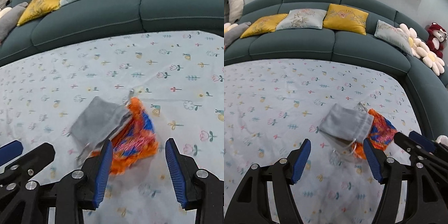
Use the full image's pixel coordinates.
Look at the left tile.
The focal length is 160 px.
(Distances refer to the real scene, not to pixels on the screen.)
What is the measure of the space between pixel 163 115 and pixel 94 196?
0.575 ft

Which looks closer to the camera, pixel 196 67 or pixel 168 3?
pixel 196 67

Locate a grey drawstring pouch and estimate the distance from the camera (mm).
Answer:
[100, 123], 212 mm

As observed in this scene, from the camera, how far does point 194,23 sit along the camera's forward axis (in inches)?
22.85

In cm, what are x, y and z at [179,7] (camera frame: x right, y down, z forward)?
(28.0, -46.4, 54.7)

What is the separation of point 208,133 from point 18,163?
215 mm

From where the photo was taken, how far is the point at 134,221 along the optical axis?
16.1 cm

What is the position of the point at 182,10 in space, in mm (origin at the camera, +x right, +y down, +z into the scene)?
(293, -448, 553)

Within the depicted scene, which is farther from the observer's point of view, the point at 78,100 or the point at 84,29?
the point at 84,29

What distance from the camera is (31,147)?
27.4 cm

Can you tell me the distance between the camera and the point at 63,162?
0.235 metres

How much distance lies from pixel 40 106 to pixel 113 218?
0.257 m

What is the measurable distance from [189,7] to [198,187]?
0.741 m

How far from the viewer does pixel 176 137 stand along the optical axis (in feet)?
0.651

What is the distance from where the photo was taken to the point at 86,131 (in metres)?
0.228

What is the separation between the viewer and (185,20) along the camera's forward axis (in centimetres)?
58.1

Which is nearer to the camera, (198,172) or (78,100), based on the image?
(198,172)

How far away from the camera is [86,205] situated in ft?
0.231
